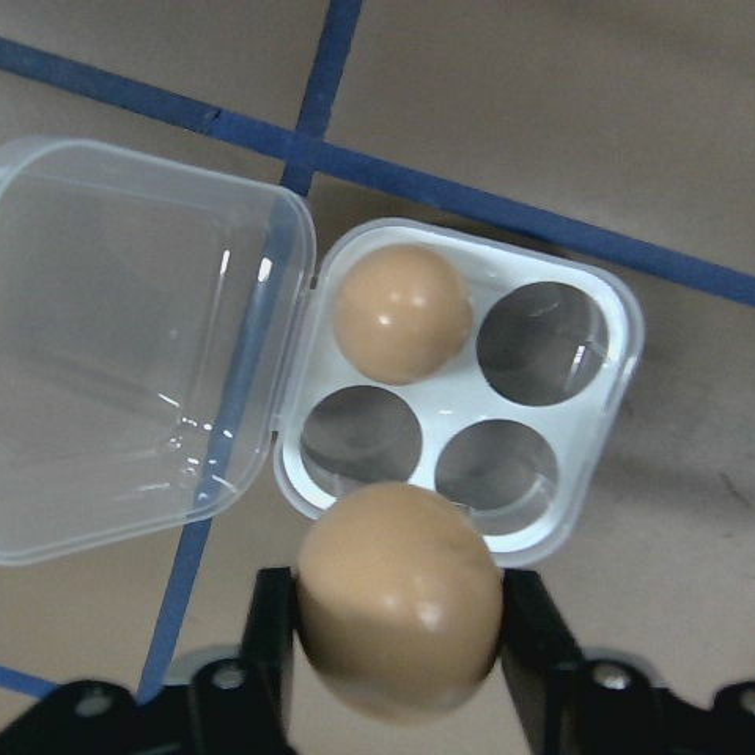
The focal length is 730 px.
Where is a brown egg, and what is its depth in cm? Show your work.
Pixel: (401, 601)
Edge pixels: (399, 483), (399, 724)
Apparent size = 724 - 483 = 241 px
Real size ≈ 4.7 cm
Distance = focal length × real size / apparent size = 730 × 4.7 / 241 = 14.2 cm
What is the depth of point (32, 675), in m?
0.30
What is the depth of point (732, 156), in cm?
24.3
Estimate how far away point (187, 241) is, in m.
0.25
